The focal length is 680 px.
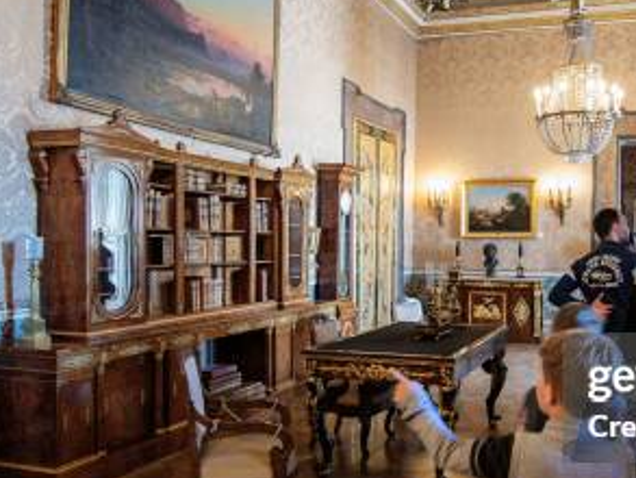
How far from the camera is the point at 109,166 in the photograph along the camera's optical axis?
520cm

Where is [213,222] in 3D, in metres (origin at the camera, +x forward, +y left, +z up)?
(6.51, 0.92, 0.15)

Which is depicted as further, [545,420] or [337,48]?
[337,48]

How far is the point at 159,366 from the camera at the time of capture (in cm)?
545

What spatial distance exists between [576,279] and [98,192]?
11.0ft

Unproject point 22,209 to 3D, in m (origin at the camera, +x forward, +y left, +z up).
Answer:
(5.09, 1.97, 0.20)

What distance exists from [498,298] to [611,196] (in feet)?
7.97

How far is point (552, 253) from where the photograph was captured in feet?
34.4

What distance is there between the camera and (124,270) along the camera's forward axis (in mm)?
5364

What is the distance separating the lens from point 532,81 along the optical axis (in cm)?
1069

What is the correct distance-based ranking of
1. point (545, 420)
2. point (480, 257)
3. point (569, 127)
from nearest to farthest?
point (545, 420), point (569, 127), point (480, 257)

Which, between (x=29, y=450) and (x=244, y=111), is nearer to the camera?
(x=29, y=450)

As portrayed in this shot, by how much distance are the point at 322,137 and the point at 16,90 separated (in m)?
4.26

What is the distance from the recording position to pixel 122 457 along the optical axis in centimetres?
508

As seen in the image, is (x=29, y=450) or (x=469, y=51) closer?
(x=29, y=450)

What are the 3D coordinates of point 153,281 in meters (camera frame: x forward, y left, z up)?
(5.80, 1.29, -0.34)

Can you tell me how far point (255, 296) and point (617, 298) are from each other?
405 cm

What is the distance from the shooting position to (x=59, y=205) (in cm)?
510

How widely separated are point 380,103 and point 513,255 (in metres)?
3.27

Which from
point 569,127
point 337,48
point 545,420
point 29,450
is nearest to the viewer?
point 545,420

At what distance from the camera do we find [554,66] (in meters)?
10.5

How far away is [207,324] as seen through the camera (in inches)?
236

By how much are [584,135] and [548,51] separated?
12.9 ft
